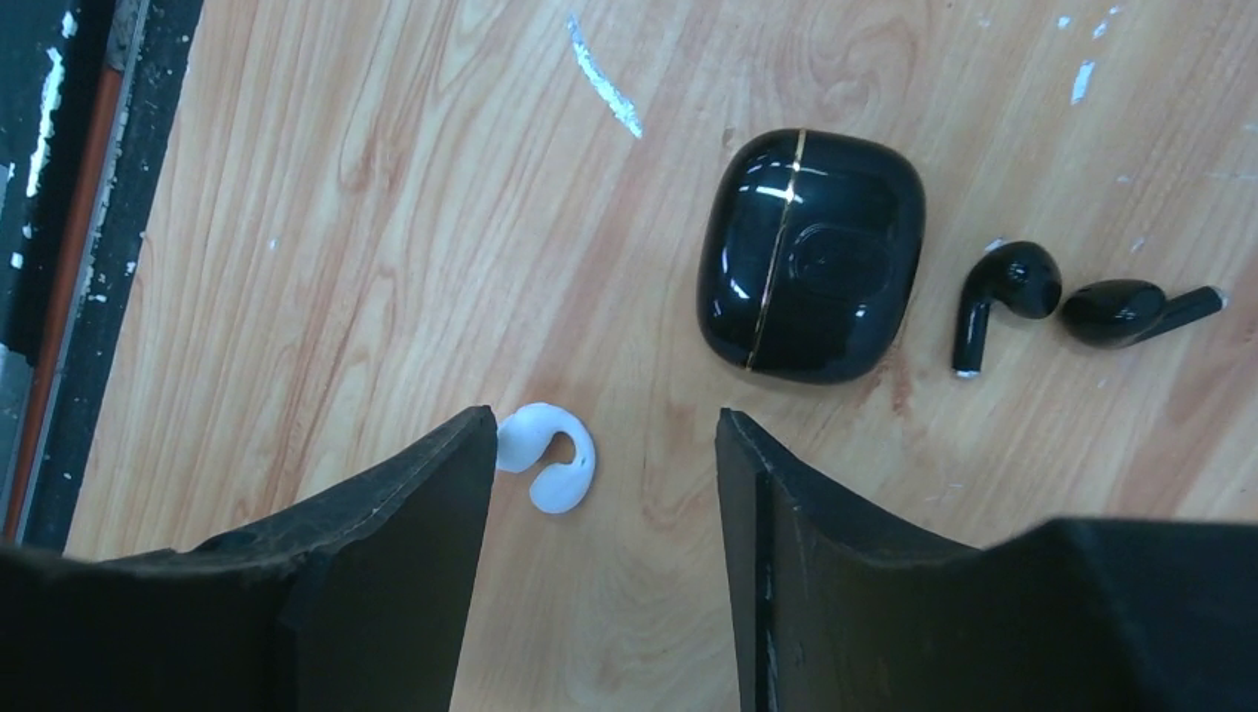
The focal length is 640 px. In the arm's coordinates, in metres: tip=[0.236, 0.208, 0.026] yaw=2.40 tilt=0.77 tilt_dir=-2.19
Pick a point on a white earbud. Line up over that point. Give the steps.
White earbud: at (539, 422)
Spot straight below the gripper: (607, 415)
Error right in the image ≈ -0.017 m
Error up in the image ≈ -0.001 m
Image right, in the arm's axes = (cos(yaw), sin(yaw)) = (cos(2.40), sin(2.40)) = (-0.737, 0.675)
Image up, in the arm's axes = (-sin(yaw), cos(yaw)) = (-0.675, -0.737)
Move = error right × image right + error up × image up = -0.017 × (-0.737, 0.675) + (-0.001) × (-0.675, -0.737) = (0.013, -0.011) m
Goal = tip + move = (0.236, 0.208) + (0.013, -0.011) = (0.249, 0.197) m
Length of the move = √(0.013² + (-0.011)²) = 0.017 m
Lined up before moving (within 0.02 m)? 0.017 < 0.02, so yes
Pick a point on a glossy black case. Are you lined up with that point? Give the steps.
Glossy black case: at (819, 208)
Spot straight below the gripper: (607, 415)
Error right in the image ≈ 0.048 m
Error up in the image ≈ 0.050 m
Image right, in the arm's axes = (cos(yaw), sin(yaw)) = (cos(2.40), sin(2.40)) = (-0.737, 0.675)
Image up, in the arm's axes = (-sin(yaw), cos(yaw)) = (-0.675, -0.737)
Move = error right × image right + error up × image up = 0.048 × (-0.737, 0.675) + 0.050 × (-0.675, -0.737) = (-0.069, -0.004) m
Goal = tip + move = (0.236, 0.208) + (-0.069, -0.004) = (0.167, 0.204) m
Length of the move = √((-0.069)² + (-0.004)²) = 0.069 m
Lined up (within 0.02 m)? 0.069 ≥ 0.02, so no
